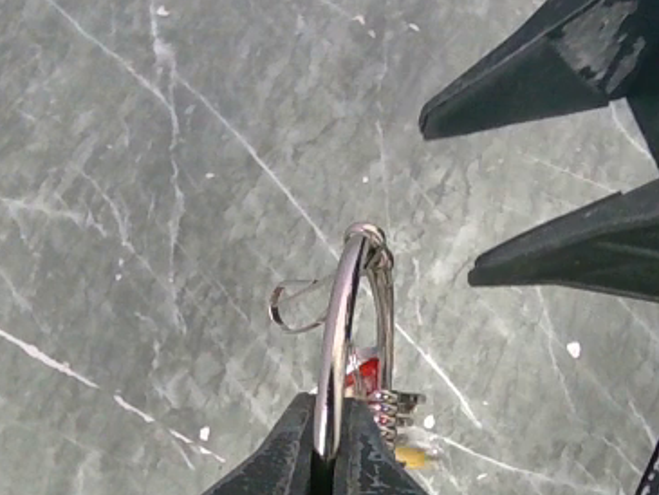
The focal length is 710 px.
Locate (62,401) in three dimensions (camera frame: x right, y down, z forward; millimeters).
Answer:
(-171, 99, 452)

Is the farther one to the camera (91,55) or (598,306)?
(91,55)

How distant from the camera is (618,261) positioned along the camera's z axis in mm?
207

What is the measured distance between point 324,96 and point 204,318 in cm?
18.2

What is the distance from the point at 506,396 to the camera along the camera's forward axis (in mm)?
441

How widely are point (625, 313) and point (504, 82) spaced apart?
0.953 feet

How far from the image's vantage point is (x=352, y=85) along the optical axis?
1.723 feet

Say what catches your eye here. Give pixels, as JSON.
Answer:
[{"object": "keyring", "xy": [336, 327]}]

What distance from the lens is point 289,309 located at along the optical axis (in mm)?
468

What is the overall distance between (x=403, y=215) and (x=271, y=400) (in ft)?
0.501

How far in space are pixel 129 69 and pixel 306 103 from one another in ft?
0.435

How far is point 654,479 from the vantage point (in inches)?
16.44

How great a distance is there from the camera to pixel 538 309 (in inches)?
18.13

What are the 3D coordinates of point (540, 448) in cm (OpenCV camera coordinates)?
(13.3, 12.6, 42.8)

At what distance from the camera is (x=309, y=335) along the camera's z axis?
461 millimetres

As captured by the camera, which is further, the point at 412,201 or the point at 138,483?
the point at 412,201

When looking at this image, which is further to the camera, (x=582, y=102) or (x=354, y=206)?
(x=354, y=206)

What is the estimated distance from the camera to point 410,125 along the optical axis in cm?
51.2
